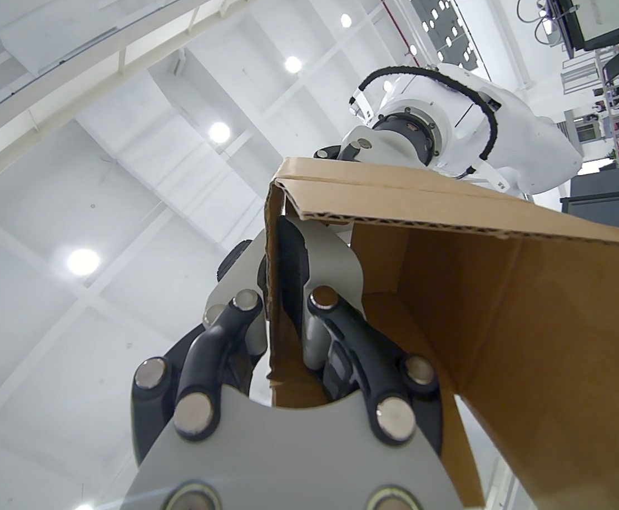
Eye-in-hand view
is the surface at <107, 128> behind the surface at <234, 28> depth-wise no
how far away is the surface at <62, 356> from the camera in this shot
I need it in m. 2.64 m from the camera.
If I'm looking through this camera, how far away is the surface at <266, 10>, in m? The depth is 4.16 m.
